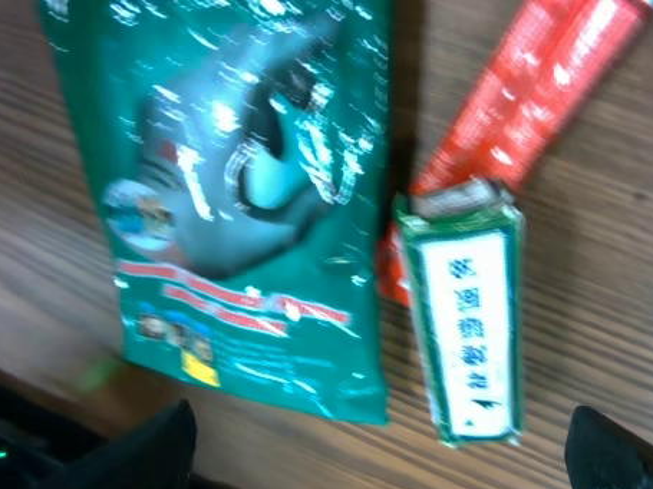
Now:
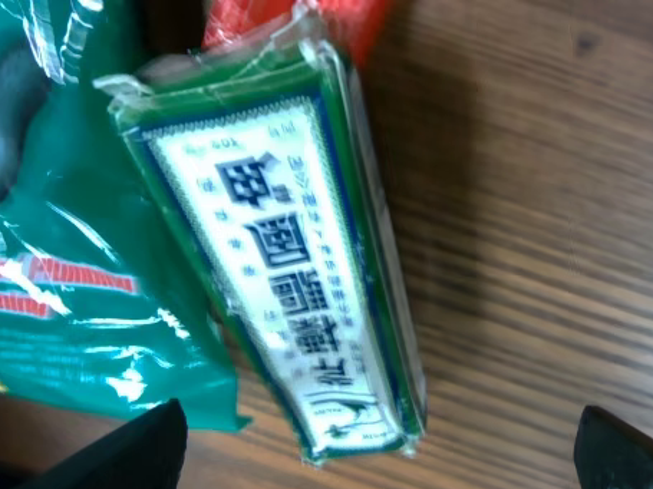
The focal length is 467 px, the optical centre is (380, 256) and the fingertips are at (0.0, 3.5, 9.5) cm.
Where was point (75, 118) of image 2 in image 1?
[342, 221]
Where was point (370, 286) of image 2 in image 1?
[514, 328]
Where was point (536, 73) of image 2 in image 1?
[609, 210]
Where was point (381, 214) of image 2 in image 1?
[519, 288]
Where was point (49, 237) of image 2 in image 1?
[299, 285]
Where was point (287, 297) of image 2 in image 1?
[464, 331]
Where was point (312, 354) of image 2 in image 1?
[468, 367]
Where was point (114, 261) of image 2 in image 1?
[339, 304]
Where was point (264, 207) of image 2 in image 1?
[466, 282]
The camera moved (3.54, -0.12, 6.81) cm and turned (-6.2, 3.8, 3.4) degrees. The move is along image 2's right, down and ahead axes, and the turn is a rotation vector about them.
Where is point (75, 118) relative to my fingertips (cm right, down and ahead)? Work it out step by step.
In image 1: (342, 221)
Lens distortion: small
Corrected for the turn = (342, 221) rotated by (6.2, -3.8, -3.4) degrees = (306, 172)
Disparity in x = 306 − 75 = 231 px
Pixels from centre = 306 − 380 = -74 px
Depth = (focal length × move right − pixels from centre × move ahead) ÷ disparity = (467 × 3.54 − (-74) × 6.81) ÷ 231 = (1653.18 − (-503.94)) ÷ 231 = 2157.12 ÷ 231 = 9.3 cm
Right of the camera = (x − centre x) × depth ÷ focal length = (75 − 380) × 9.3 ÷ 467 = -6.1 cm
Down from the camera = (y − centre y) × depth ÷ focal length = (118 − 256) × 9.3 ÷ 467 = -2.7 cm
Offset = (right, down, depth) − fingertips = (-6.1, -2.7, 9.3) − (0.0, 3.5, 9.5) = (-6.1, -6.2, -0.2) cm
Is that point where the fingertips would close? no
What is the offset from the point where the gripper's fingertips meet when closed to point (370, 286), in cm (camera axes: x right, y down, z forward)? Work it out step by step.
In image 1: (514, 328)
Lens distortion: small
Corrected for the turn = (514, 328) rotated by (6.2, -3.8, -3.4) degrees = (482, 269)
Disparity in x = 482 − 370 = 112 px
Pixels from centre = 482 − 380 = 102 px
Depth = (focal length × move right − pixels from centre × move ahead) ÷ disparity = (467 × 3.54 − 102 × 6.81) ÷ 112 = (1653.18 − 694.62) ÷ 112 = 958.56 ÷ 112 = 8.6 cm
Right of the camera = (x − centre x) × depth ÷ focal length = (370 − 380) × 8.6 ÷ 467 = -0.2 cm
Down from the camera = (y − centre y) × depth ÷ focal length = (286 − 256) × 8.6 ÷ 467 = 0.6 cm
Offset = (right, down, depth) − fingertips = (-0.2, 0.6, 8.6) − (0.0, 3.5, 9.5) = (-0.2, -2.9, -0.9) cm
Is that point where the fingertips would close? no
